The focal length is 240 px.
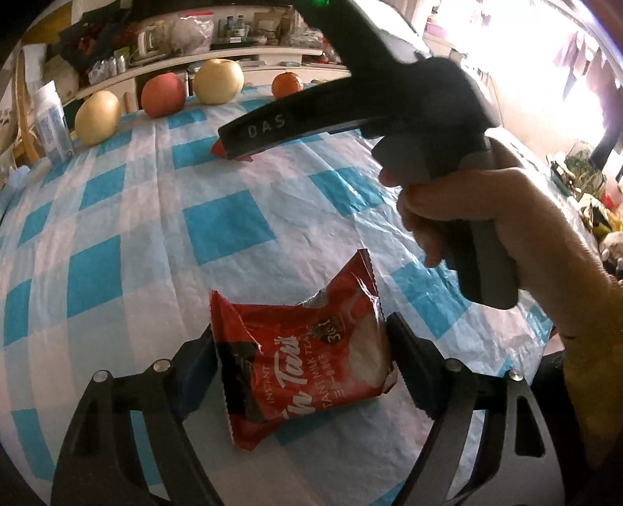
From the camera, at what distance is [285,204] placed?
180 mm

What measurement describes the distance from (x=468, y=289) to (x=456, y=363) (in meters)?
0.065

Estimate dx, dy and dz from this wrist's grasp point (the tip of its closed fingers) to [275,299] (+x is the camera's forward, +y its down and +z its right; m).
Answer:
(0.003, -0.009, -0.018)

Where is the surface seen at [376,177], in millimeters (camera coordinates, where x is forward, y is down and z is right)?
(223, -76, 68)

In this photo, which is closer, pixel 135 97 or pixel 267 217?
pixel 267 217

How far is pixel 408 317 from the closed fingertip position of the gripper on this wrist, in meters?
0.065

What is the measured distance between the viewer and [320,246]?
0.160m

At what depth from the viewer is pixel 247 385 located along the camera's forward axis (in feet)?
0.253

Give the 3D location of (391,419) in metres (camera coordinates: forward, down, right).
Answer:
(0.099, 0.088, 0.044)

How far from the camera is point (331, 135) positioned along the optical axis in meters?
0.265

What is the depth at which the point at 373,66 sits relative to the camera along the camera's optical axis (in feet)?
0.225

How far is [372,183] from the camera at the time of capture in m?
0.216

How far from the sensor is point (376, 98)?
0.076 metres

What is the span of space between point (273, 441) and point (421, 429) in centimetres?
8.1

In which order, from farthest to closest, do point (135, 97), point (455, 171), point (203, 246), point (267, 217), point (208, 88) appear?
point (135, 97)
point (208, 88)
point (267, 217)
point (203, 246)
point (455, 171)

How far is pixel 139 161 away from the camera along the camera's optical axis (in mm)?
194

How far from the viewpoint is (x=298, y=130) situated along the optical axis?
96mm

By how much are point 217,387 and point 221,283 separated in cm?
6.0

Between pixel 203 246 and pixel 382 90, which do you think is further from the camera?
pixel 203 246

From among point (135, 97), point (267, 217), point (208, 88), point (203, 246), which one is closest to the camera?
point (203, 246)

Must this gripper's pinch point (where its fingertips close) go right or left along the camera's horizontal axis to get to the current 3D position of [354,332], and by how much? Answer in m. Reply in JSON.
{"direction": "right", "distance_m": 0.019}

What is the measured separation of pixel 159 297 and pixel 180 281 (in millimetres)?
17

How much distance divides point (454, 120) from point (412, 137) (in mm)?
34

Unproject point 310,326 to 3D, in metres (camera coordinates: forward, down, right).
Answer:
(0.099, 0.031, 0.001)

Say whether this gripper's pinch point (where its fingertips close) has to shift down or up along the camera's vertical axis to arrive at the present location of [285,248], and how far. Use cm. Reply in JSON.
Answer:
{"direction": "up", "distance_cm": 3.9}

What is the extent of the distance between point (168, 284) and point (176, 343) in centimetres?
3.8

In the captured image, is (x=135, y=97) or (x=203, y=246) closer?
(x=203, y=246)
